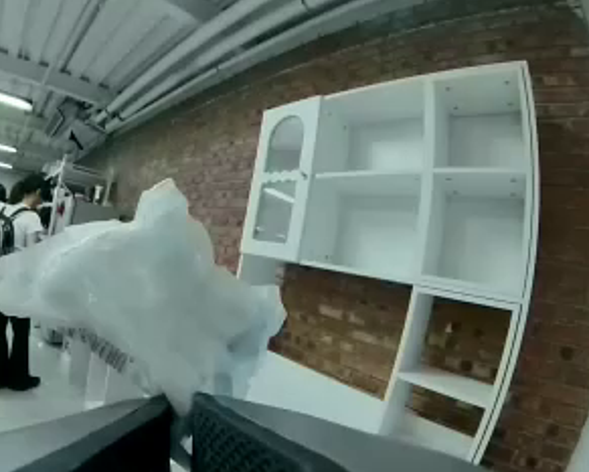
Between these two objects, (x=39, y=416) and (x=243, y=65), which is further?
(x=243, y=65)

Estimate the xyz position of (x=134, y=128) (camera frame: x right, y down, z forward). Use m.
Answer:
(-1.727, -1.264, 3.039)

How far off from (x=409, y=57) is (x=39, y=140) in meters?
4.567

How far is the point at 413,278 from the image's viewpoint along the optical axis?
35.51 inches

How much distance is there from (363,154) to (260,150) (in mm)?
438

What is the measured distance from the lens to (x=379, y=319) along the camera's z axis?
124.1 centimetres

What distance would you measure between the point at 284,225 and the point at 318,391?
0.687 m

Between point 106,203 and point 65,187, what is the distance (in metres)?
0.518

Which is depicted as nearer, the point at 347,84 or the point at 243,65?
the point at 347,84

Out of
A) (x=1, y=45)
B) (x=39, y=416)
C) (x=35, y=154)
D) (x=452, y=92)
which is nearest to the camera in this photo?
(x=452, y=92)

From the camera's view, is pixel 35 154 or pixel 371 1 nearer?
pixel 371 1

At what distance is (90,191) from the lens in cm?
282.9

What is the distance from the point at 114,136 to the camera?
3438 mm

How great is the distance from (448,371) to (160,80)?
8.485 feet

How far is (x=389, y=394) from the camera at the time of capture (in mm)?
864

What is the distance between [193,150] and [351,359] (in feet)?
5.941

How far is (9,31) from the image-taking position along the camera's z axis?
1.660m

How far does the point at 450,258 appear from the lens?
1.073 m

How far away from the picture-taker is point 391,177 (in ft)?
3.370

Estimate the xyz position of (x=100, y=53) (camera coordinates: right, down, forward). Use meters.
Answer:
(-1.671, -1.780, 2.241)

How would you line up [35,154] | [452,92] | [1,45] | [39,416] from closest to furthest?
[452,92] < [39,416] < [1,45] < [35,154]

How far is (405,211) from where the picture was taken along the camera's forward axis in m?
1.201

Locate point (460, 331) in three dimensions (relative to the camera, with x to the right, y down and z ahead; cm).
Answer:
(59.2, 31.5, 106.6)
